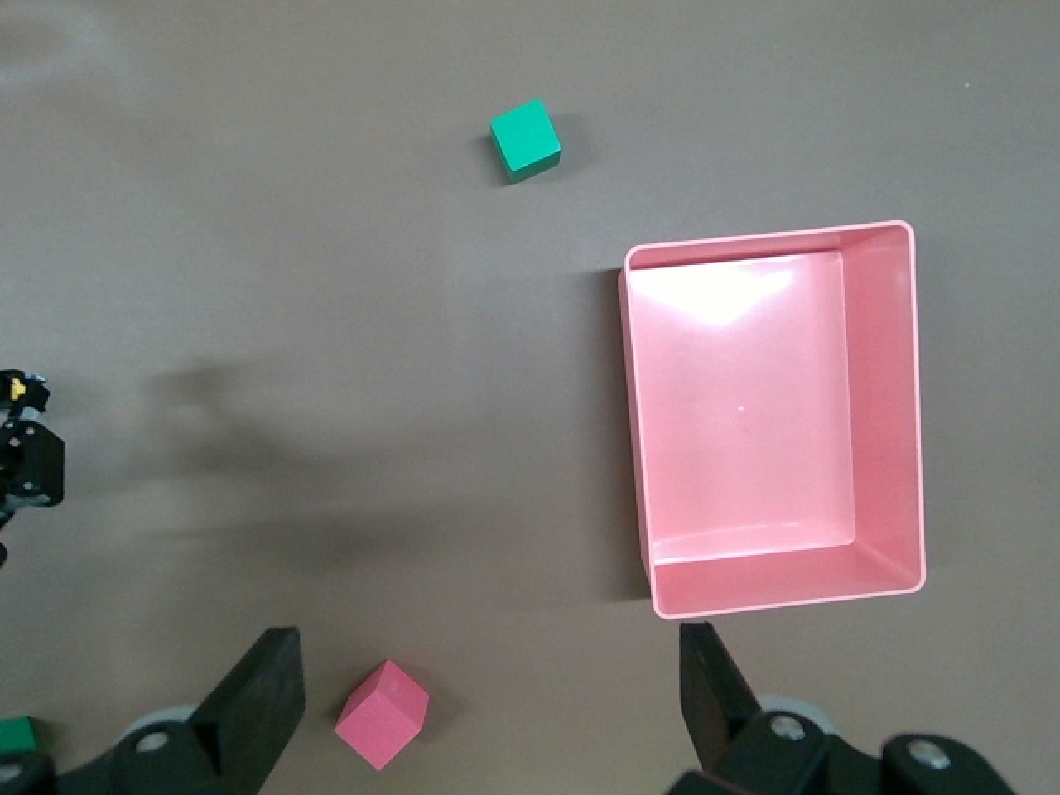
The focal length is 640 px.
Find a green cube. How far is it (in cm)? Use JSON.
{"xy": [524, 136], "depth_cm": 55.2}
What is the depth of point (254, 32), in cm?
58.4
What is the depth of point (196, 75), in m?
0.587
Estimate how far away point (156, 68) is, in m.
0.586
